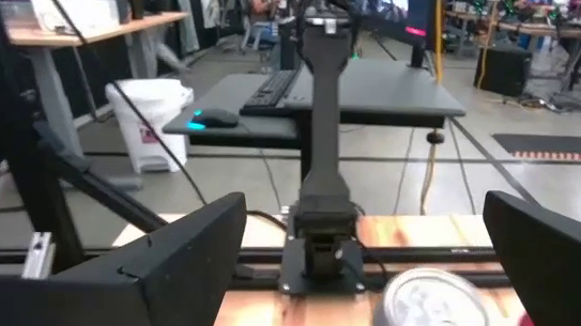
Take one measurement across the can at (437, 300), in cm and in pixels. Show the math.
Actual size ≈ 5.4 cm
Opposite edges: (380, 300), (480, 300)
Size in pixels = 480 − 380 = 100 px
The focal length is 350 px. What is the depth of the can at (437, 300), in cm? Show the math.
Depth = focal length × actual size ÷ size in pixels = 350 × 5.4 ÷ 100 = 18.9 cm
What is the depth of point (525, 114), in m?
3.852
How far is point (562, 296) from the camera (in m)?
0.076
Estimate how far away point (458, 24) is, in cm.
634.3
